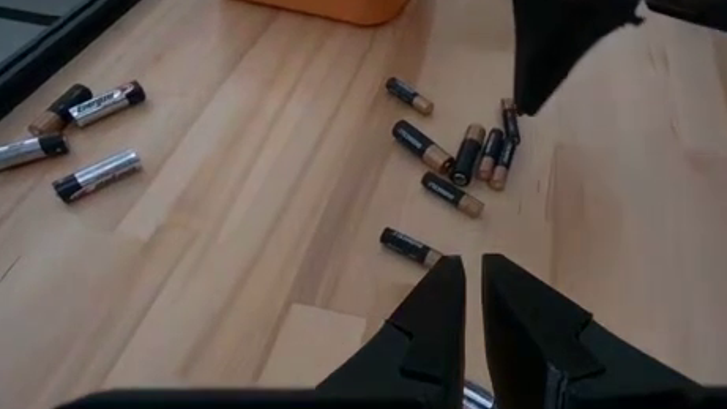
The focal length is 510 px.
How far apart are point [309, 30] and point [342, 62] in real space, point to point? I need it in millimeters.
Roughly 57 mm
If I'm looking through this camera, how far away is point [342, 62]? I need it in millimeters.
Roughly 419 mm
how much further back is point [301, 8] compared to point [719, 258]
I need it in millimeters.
Roughly 173 mm
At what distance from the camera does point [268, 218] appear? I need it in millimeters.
Roughly 320 mm
